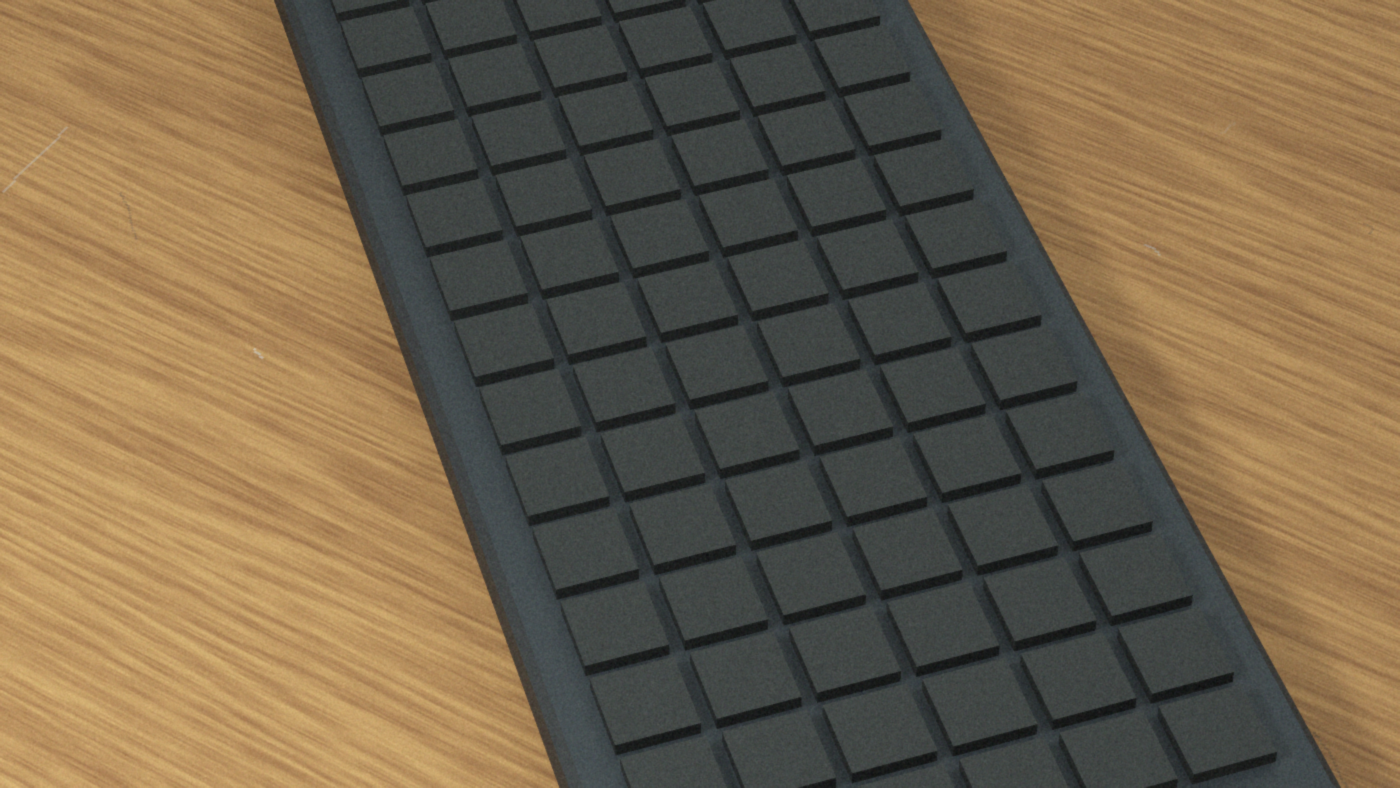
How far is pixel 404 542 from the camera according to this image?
0.69 m

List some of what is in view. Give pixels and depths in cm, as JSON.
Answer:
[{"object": "keyboard", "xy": [776, 407], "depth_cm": 68.9}]

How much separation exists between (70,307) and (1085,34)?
230 mm

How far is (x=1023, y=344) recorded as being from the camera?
0.70m

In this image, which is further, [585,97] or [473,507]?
[585,97]

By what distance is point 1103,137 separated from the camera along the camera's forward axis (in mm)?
765

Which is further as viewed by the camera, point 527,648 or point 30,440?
point 30,440

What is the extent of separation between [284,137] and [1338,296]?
0.23 m

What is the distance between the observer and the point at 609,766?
63.4 centimetres

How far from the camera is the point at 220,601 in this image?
2.230 feet

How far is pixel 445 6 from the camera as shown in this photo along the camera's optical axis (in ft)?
2.53

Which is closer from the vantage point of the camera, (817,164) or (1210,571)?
(1210,571)

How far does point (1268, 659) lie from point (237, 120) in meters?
0.26

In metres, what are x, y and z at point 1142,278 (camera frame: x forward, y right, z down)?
(0.736, 0.091, -0.024)

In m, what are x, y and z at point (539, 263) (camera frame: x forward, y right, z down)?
(0.717, -0.032, -0.026)

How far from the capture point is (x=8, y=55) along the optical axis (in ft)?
2.58

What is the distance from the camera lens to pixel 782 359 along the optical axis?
698 millimetres

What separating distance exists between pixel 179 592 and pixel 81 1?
6.99 inches
